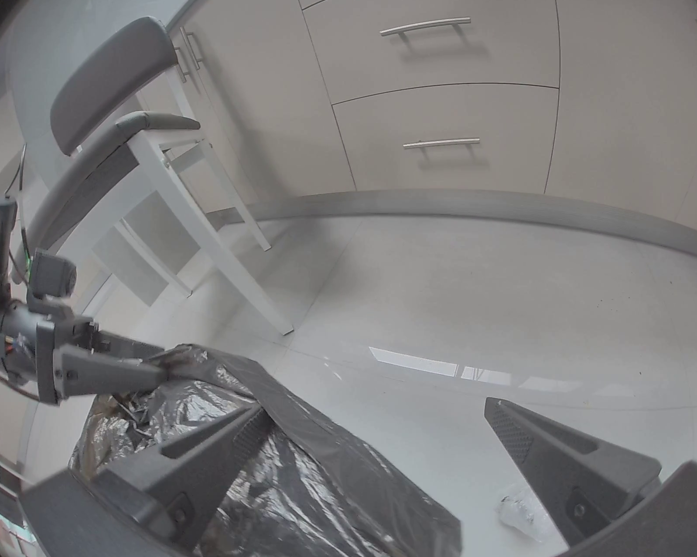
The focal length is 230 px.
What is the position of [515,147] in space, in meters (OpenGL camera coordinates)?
(0.314, 0.260, -0.331)

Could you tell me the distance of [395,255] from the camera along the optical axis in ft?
1.736

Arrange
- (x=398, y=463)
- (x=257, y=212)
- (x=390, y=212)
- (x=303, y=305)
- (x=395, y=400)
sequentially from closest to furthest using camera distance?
(x=398, y=463) < (x=395, y=400) < (x=303, y=305) < (x=390, y=212) < (x=257, y=212)

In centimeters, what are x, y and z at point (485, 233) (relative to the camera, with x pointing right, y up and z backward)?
(33.4, 11.5, -49.0)

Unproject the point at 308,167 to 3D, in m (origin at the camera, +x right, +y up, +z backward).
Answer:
(-0.112, 0.302, -0.581)

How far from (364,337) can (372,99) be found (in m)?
0.472

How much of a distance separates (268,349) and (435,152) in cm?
54.0

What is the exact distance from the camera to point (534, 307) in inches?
12.70

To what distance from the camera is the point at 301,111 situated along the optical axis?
46.3cm

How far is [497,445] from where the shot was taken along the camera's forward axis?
21.2cm

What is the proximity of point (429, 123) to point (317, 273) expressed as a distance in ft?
1.393

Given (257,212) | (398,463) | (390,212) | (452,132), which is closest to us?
(398,463)

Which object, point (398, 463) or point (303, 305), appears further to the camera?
point (303, 305)

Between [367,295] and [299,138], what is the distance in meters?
0.430

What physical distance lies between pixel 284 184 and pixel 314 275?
31.6cm

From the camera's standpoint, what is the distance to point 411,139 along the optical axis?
0.420m

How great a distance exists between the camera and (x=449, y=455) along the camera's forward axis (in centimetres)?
22.7

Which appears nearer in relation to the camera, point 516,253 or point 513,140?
point 513,140

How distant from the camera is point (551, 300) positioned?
1.039 ft

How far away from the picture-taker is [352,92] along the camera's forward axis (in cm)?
39.2

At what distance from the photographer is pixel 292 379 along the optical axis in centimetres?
38.5

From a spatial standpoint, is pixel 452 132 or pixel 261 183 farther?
pixel 261 183

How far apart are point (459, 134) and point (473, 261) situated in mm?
266
